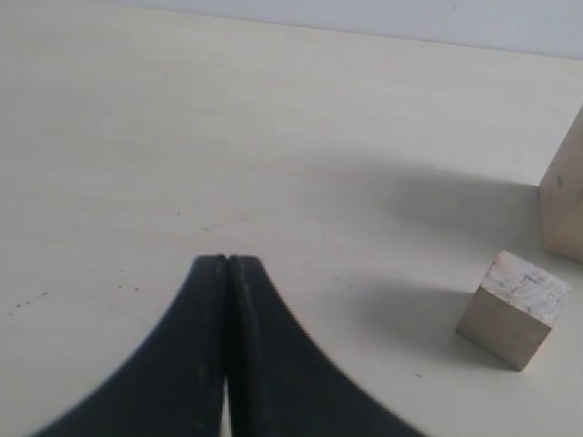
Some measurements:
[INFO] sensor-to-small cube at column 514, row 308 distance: 11.7 inches
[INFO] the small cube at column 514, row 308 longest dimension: 2.1 inches
